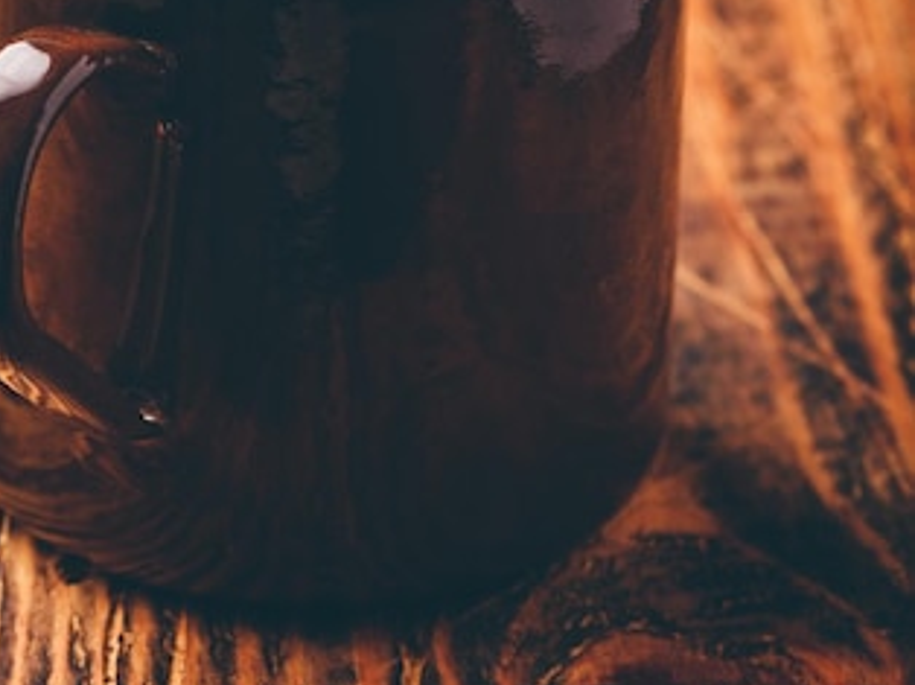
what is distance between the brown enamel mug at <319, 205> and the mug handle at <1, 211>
33 millimeters
